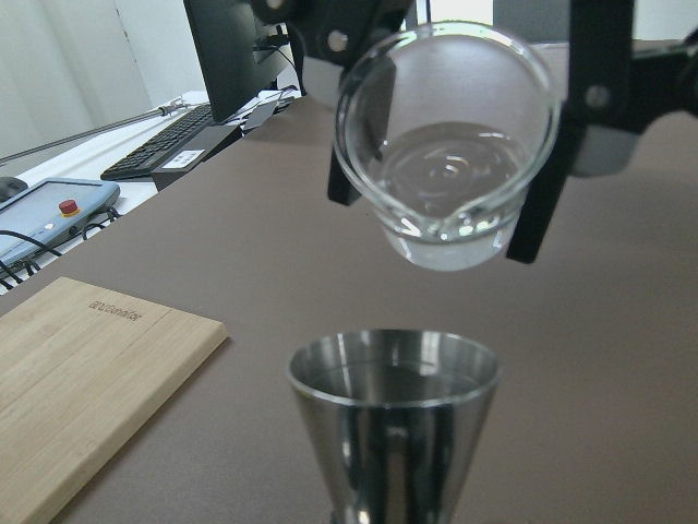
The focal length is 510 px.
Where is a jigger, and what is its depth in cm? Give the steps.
Location: (410, 464)
Opposite edges: (307, 426), (481, 426)
Size in the image = 481 - 307 = 174 px
Actual size: about 3.6 cm
Depth = focal length * actual size / size in the image = 510 * 3.6 / 174 = 10.6 cm
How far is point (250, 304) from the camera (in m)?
0.50
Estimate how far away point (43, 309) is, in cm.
51.3
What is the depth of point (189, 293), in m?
0.53
